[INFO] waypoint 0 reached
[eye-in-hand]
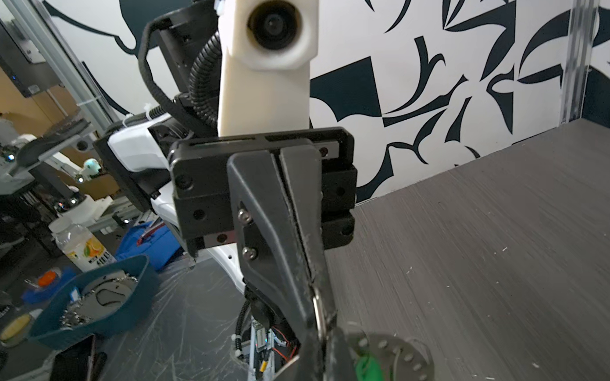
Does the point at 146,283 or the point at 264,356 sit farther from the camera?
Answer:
The point at 146,283
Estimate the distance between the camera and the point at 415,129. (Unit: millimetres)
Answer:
711 millimeters
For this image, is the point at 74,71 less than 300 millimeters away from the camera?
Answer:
No
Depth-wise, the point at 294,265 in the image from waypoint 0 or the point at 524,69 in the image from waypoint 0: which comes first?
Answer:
The point at 294,265 in the image from waypoint 0
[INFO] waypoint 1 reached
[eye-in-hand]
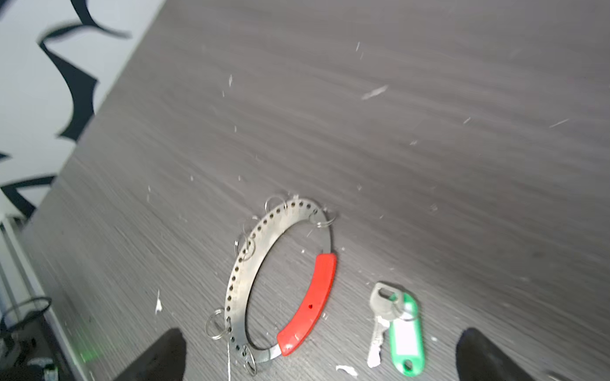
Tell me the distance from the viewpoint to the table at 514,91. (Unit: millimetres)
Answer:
212 millimeters
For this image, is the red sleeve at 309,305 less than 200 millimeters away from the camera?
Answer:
No
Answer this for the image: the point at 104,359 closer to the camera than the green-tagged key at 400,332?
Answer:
No
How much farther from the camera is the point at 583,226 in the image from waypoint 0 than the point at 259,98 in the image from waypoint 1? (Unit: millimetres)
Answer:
134 millimeters
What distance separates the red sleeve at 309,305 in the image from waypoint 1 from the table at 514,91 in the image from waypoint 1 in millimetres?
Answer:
222 millimeters
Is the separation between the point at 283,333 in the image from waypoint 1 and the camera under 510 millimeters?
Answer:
Yes
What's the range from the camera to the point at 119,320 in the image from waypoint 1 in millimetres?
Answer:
336 millimeters
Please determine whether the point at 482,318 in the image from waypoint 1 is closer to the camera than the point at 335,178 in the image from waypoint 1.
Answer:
Yes
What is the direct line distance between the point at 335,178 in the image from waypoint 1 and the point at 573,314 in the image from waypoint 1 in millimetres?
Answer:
180 millimeters
